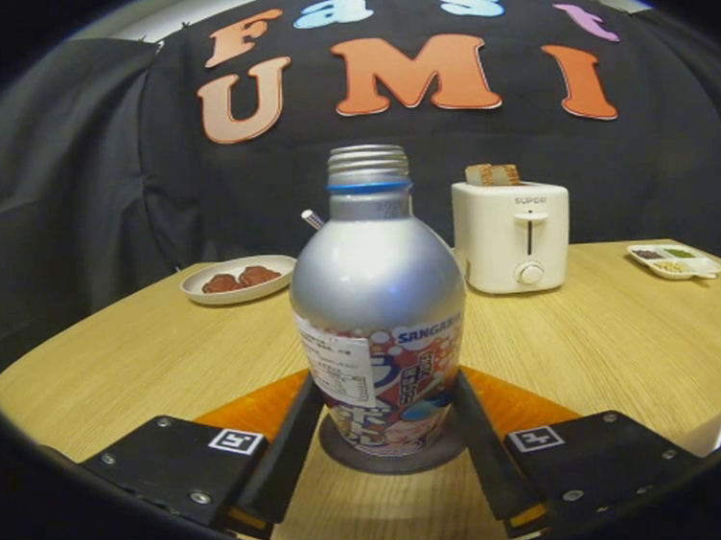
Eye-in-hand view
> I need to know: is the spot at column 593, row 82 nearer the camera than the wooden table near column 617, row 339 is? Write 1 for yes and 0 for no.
0
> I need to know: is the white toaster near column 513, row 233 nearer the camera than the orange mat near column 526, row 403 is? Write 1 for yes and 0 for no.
0
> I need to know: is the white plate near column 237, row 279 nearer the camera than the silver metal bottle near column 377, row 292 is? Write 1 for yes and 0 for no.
0
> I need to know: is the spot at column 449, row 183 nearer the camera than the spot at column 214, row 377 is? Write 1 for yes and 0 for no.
0
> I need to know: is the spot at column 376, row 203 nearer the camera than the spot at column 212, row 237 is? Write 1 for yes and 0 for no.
1
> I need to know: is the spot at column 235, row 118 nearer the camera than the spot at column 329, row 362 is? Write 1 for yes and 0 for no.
0
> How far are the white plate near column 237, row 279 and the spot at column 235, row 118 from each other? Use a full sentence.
Going straight from the white plate near column 237, row 279 to the spot at column 235, row 118 covers 616 millimeters.
